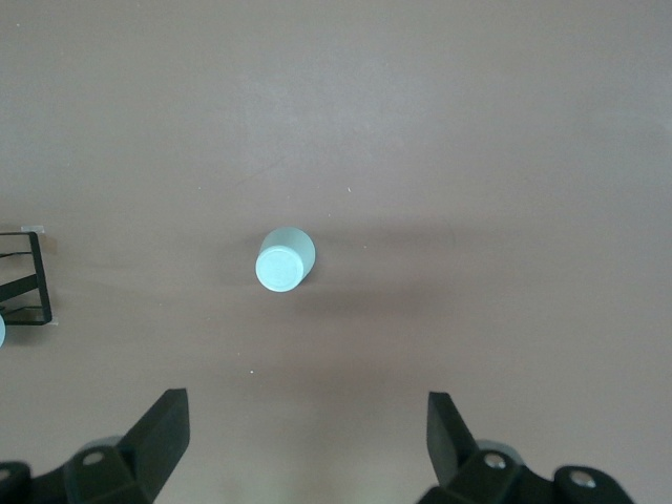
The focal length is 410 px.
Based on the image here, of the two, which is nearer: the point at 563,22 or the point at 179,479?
the point at 563,22

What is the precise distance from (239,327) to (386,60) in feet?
1.33

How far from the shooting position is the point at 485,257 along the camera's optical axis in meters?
0.55

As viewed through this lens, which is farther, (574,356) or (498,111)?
(574,356)

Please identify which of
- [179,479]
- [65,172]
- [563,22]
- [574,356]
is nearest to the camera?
[563,22]

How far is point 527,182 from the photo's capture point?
1.743 ft

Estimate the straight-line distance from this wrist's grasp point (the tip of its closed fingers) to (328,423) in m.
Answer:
0.49

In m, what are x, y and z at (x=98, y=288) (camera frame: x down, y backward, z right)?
(0.049, -0.566, -0.338)

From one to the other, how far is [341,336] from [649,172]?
464 mm

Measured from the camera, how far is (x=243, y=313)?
573 mm

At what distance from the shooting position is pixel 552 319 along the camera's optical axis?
57.2cm

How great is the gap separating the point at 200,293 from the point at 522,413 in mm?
504

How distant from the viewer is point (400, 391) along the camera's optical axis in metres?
0.60

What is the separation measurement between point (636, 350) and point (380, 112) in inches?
19.64

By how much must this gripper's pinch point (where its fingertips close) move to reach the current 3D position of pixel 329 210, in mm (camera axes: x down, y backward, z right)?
(-117, -377, -2)

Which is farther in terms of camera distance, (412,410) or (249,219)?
(412,410)

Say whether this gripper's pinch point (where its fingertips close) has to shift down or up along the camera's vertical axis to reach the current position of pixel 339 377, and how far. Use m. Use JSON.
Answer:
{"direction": "down", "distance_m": 0.121}

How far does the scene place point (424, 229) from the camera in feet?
1.79

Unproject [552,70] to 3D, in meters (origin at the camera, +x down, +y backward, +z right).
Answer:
(-0.228, -0.501, 0.267)

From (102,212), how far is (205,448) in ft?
1.25

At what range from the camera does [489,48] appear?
1.627 feet

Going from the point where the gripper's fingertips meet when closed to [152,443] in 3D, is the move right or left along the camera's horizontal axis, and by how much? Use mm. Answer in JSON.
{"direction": "left", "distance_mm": 45}

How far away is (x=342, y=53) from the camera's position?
498mm

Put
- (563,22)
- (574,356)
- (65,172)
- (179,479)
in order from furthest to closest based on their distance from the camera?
(179,479) → (574,356) → (65,172) → (563,22)

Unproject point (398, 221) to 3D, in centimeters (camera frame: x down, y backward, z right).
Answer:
(-4.4, -54.4, 8.0)

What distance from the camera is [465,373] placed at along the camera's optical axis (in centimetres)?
59.0

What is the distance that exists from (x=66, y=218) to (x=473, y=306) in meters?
0.57
